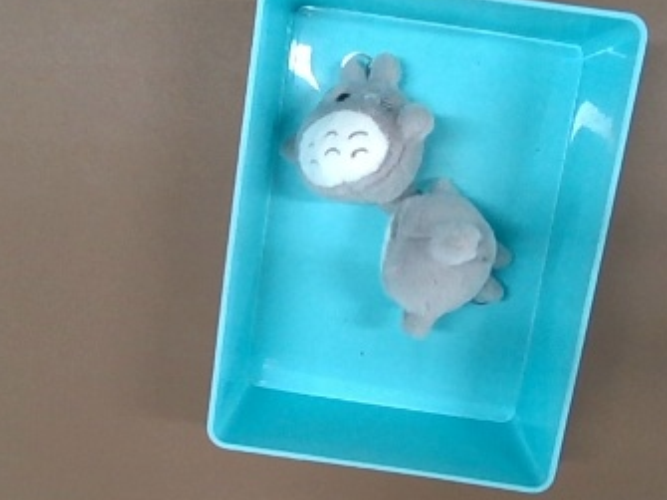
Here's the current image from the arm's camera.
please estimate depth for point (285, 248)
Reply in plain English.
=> 61.0 cm, roughly.
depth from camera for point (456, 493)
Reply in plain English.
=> About 63.8 cm.
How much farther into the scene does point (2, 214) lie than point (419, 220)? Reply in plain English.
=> My estimate is 8.1 cm.
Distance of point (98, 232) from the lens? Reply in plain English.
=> That's 61.4 cm.
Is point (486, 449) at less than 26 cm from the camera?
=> No
